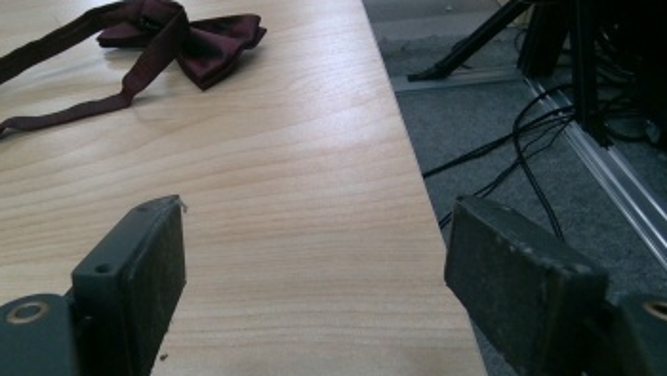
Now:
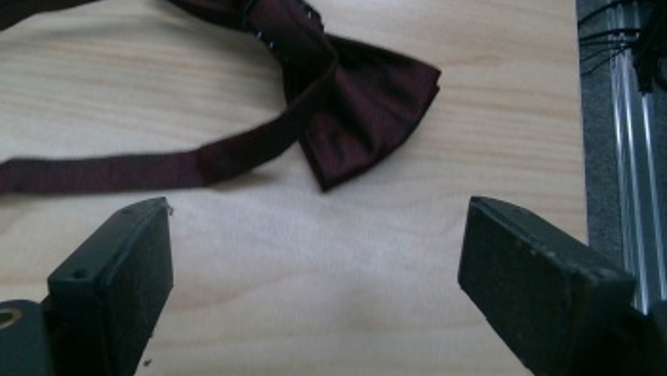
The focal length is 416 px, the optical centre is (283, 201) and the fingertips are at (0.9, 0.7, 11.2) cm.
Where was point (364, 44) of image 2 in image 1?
[212, 19]
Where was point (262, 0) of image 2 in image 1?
[146, 4]
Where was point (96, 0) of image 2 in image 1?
[69, 49]
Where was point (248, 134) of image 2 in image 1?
[142, 56]
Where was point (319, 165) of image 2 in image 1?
[191, 70]
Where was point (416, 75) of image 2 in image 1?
[244, 22]
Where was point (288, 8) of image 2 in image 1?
[159, 0]
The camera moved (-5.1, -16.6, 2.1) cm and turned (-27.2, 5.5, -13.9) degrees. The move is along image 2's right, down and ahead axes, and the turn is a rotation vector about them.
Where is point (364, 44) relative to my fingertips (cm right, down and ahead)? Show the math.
Match in image 1: (212, 19)
Lens distortion: small
With the camera's turn undone = (212, 19) rotated by (27.2, -5.5, 13.9) degrees = (227, -345)
Parallax in y = -345 − 44 = -389 px
Pixels from centre = -345 − 201 = -546 px
Depth = (focal length × move down − pixels from centre × move ahead) ÷ parallax = (416 × (-16.6) − (-546) × 2.1) ÷ (-389) = (-6905.6 − (-1146.6)) ÷ (-389) = -5759 ÷ (-389) = 14.8 cm
Right of the camera = (x − centre x) × depth ÷ focal length = (364 − 283) × 14.8 ÷ 416 = 2.9 cm
Down from the camera = (y − centre y) × depth ÷ focal length = (44 − 201) × 14.8 ÷ 416 = -5.6 cm
Offset = (right, down, depth) − fingertips = (2.9, -5.6, 14.8) − (0.9, 0.7, 11.2) = (2.0, -6.3, 3.6) cm
Would the fingertips close on that exact spot? no
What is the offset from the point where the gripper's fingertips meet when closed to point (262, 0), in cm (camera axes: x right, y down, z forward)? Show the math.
Match in image 1: (146, 4)
Lens distortion: small
With the camera's turn undone = (146, 4) rotated by (27.2, -5.5, 13.9) degrees = (128, -421)
Parallax in y = -421 − 0 = -421 px
Pixels from centre = -421 − 201 = -622 px
Depth = (focal length × move down − pixels from centre × move ahead) ÷ parallax = (416 × (-16.6) − (-622) × 2.1) ÷ (-421) = (-6905.6 − (-1306.2)) ÷ (-421) = -5599.4 ÷ (-421) = 13.3 cm
Right of the camera = (x − centre x) × depth ÷ focal length = (262 − 283) × 13.3 ÷ 416 = -0.7 cm
Down from the camera = (y − centre y) × depth ÷ focal length = (0 − 201) × 13.3 ÷ 416 = -6.4 cm
Offset = (right, down, depth) − fingertips = (-0.7, -6.4, 13.3) − (0.9, 0.7, 11.2) = (-1.6, -7.1, 2.1) cm
Would the fingertips close on that exact spot? no
